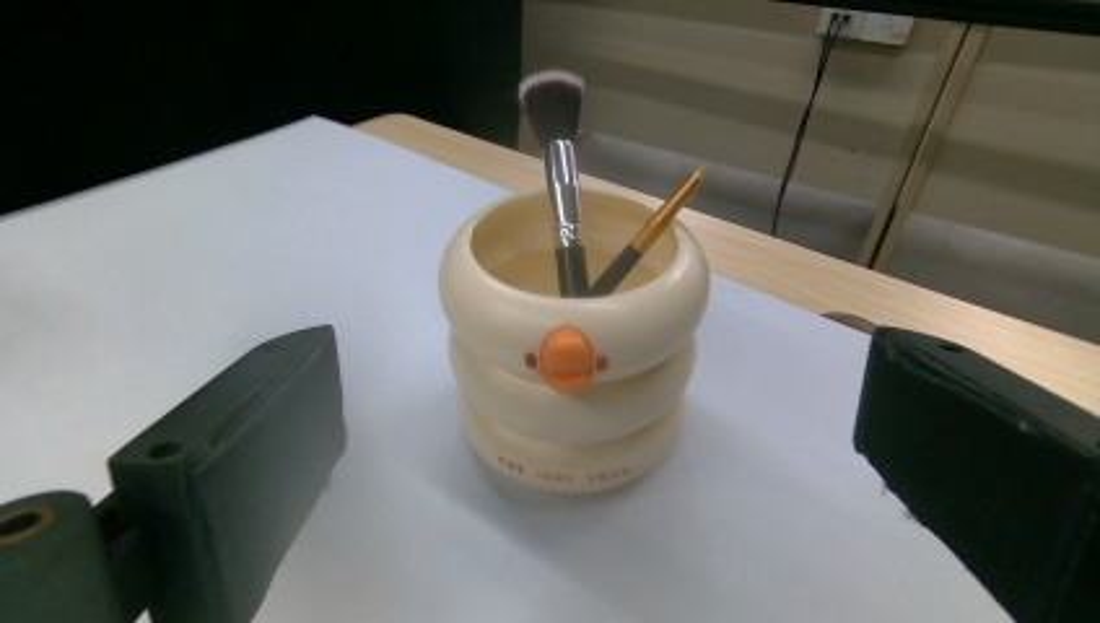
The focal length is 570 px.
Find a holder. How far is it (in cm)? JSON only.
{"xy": [574, 377], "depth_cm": 18.1}
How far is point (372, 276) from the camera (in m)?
0.36
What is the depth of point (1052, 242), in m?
1.15
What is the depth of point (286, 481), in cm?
7.1
